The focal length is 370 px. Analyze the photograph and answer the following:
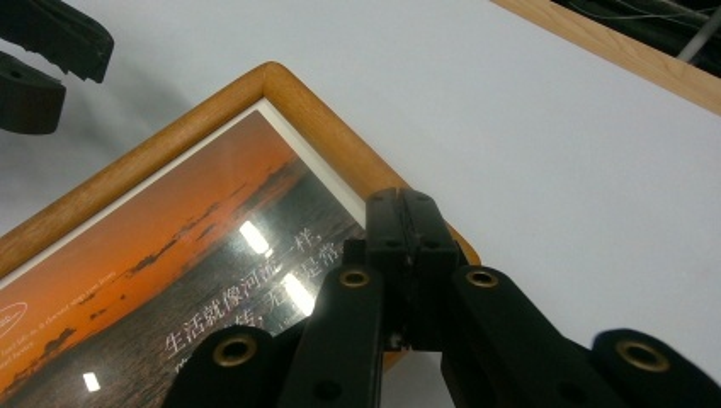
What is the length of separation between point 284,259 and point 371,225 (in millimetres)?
40

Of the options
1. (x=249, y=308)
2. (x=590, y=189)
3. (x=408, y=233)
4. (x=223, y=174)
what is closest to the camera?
(x=408, y=233)

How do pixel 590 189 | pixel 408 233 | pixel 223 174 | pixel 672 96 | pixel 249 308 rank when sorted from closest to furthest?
pixel 408 233
pixel 249 308
pixel 223 174
pixel 590 189
pixel 672 96

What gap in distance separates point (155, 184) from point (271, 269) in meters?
0.059

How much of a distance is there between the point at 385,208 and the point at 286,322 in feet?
0.143

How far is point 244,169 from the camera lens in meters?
0.132

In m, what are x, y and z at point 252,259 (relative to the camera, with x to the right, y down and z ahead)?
(-0.034, 0.017, 0.117)

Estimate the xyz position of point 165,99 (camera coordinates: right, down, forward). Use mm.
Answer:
(-121, -66, 229)

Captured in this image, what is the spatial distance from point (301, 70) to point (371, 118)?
65 mm

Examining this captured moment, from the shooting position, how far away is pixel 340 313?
2.50 inches

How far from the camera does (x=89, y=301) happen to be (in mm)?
120

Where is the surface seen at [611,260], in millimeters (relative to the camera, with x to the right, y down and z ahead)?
(121, 27, 176)

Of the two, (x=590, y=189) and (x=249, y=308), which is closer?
(x=249, y=308)

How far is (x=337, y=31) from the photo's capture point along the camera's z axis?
0.282m

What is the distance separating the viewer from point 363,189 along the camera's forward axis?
11.0 cm

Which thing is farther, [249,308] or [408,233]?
[249,308]

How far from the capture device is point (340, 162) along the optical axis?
123 millimetres

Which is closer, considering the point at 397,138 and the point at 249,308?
the point at 249,308

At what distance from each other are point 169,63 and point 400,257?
245 millimetres

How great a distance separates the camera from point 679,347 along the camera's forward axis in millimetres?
154

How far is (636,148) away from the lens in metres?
0.221

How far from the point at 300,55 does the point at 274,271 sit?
0.195 metres

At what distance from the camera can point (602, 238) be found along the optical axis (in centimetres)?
18.3
